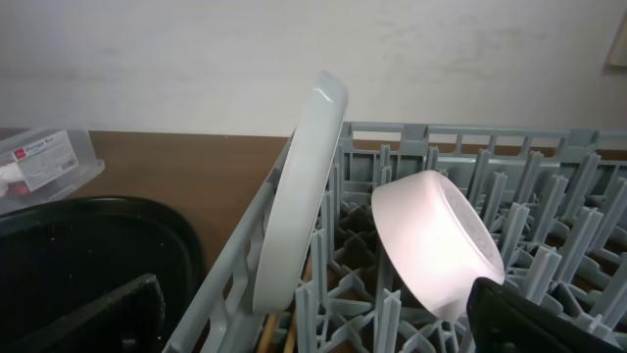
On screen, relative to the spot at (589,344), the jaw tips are higher.
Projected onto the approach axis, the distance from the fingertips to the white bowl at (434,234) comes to 10.6cm.
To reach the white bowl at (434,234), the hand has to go right.
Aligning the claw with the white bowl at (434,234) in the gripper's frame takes 8.2cm right and 5.3cm down.
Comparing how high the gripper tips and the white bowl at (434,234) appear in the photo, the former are lower.
